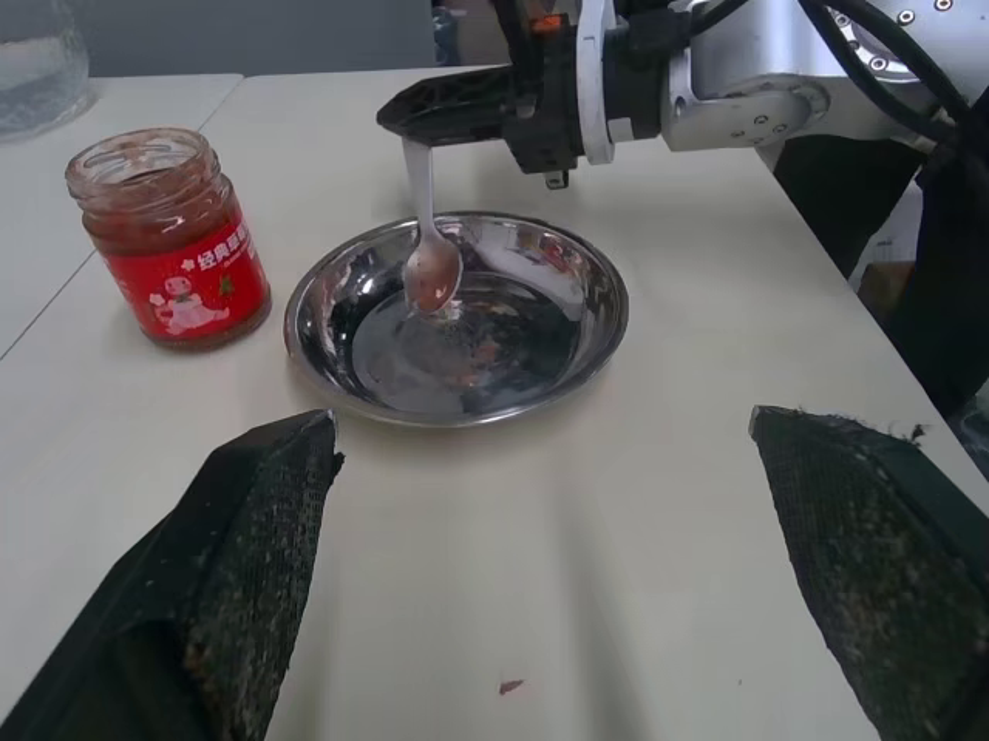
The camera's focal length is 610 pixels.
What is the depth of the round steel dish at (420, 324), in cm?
24.3
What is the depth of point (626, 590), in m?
0.18
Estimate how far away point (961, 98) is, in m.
0.22
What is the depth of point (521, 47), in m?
0.25
